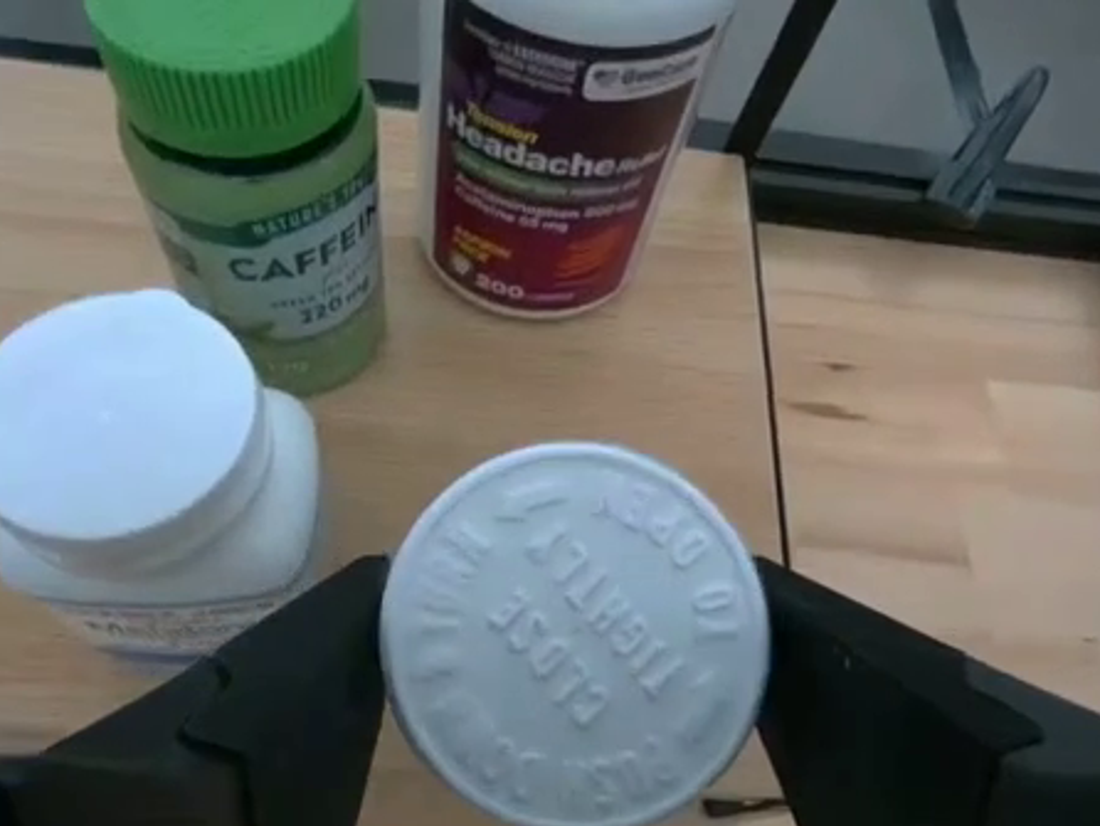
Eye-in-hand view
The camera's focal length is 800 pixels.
If the camera moved only as far as the white bottle located at x=573, y=654 is away, would it still fall short of the green-capped bottle located at x=245, y=171?
(A) no (B) yes
B

If someone at the camera is told to take the rightmost of the two, which do they pick, the white bottle located at x=573, y=654 or the green-capped bottle located at x=245, y=171?
(A) the white bottle (B) the green-capped bottle
A

Would turning the camera right reduce the error in centring the green-capped bottle located at x=245, y=171?
(A) no (B) yes
A

If you set aside whichever of the green-capped bottle located at x=245, y=171 and the white bottle located at x=573, y=654 is farther from the camera, is the white bottle located at x=573, y=654 what remains?
(A) no (B) yes
B

